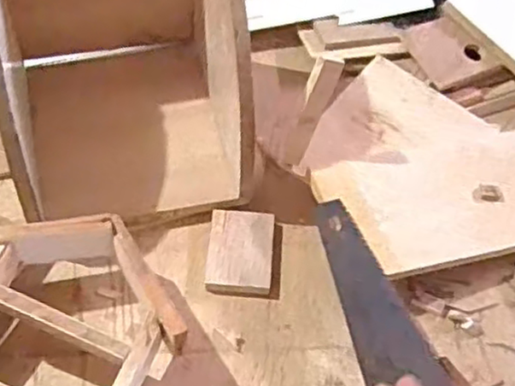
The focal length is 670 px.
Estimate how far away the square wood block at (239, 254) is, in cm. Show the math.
Edges: (238, 210), (238, 296)
Physical span ≈ 11.0 cm
Apparent span = 296 - 210 = 86 px
Distance = focal length · physical span / apparent span = 670 · 11.0 / 86 = 85.7 cm
